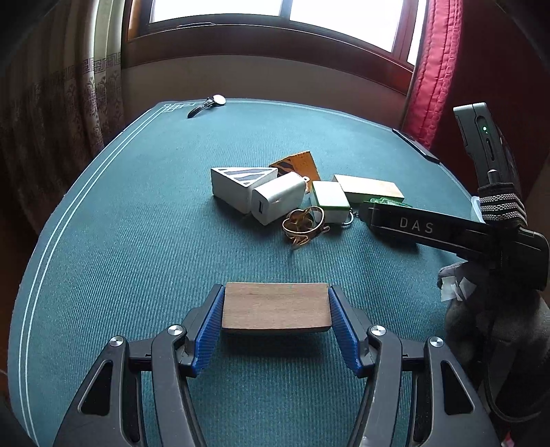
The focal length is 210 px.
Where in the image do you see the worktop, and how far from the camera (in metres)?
(138, 213), 0.165 metres

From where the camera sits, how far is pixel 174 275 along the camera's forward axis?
0.439 ft

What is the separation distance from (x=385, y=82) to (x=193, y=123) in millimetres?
686

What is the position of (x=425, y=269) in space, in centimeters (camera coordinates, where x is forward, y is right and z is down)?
(17.1, 14.9, 3.6)

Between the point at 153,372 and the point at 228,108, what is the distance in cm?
45.4

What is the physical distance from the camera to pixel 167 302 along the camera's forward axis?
12.1cm

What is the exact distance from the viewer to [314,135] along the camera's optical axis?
0.327 metres

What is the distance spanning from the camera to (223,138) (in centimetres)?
27.9

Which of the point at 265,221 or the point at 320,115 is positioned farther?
the point at 320,115

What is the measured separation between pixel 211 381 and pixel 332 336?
80 mm

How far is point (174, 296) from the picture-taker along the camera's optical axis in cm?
12.5

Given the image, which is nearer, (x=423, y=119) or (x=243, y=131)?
(x=243, y=131)

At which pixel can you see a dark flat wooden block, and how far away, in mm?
[275,309], 108 mm

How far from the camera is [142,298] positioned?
0.118 meters

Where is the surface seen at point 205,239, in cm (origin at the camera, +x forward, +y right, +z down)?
(15.8, -5.5, 0.5)

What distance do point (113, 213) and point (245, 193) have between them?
13.4cm

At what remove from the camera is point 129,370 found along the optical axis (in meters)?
0.052

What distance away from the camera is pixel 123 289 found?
118 mm

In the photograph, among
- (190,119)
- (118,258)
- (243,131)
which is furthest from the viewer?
(190,119)
